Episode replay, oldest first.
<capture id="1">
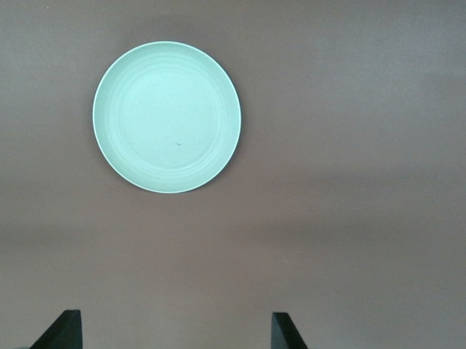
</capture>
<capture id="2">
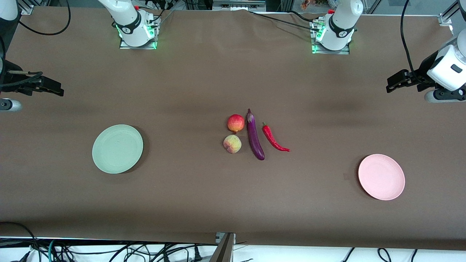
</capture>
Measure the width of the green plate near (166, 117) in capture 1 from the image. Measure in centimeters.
22.6

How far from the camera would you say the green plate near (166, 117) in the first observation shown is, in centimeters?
50.8

